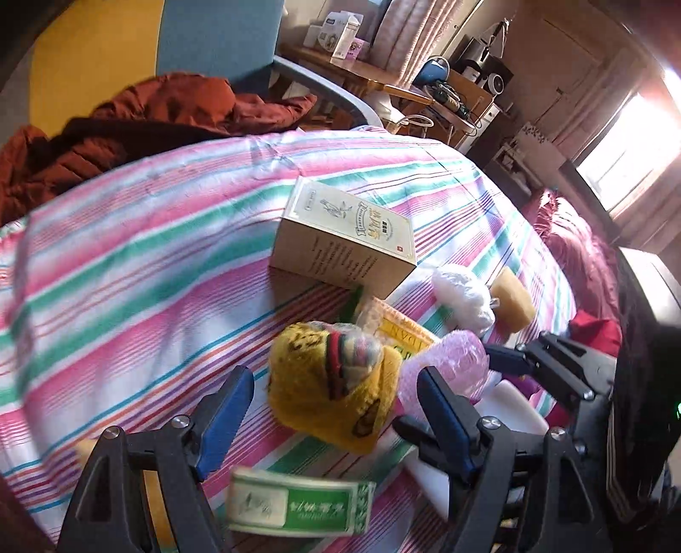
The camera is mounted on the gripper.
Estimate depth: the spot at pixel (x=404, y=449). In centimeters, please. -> 15.4
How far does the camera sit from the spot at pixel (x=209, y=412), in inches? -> 3.1
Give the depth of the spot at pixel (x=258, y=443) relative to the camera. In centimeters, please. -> 12.8
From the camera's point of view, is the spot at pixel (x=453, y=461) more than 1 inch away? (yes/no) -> yes
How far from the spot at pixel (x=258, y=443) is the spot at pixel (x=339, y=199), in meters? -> 0.168
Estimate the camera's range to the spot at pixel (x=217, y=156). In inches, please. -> 9.0
